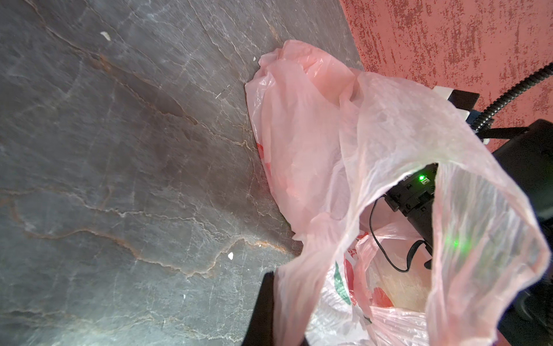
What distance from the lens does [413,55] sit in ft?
1.613

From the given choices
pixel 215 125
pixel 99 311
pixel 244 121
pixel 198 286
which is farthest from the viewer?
pixel 244 121

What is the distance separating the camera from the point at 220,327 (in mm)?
175

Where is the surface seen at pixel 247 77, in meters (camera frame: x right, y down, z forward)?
(-0.032, -0.101, 0.226)

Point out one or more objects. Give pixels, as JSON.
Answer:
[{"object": "plastic bag", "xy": [299, 135]}]

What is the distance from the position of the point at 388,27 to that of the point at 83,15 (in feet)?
1.901

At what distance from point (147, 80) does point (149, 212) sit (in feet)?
0.311

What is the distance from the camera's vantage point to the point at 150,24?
157 millimetres

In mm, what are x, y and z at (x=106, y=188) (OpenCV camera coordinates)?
(-111, 10, 129)

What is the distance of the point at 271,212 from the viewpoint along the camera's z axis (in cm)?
23.3

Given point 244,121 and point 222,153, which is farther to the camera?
point 244,121

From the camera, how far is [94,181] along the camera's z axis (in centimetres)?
12.5

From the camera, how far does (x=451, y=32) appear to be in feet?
1.424

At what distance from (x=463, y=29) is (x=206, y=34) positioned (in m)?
0.556

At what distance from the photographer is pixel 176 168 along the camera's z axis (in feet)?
0.530

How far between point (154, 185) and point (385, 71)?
0.628 metres

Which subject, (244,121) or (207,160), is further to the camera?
(244,121)

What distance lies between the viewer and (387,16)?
0.459 m
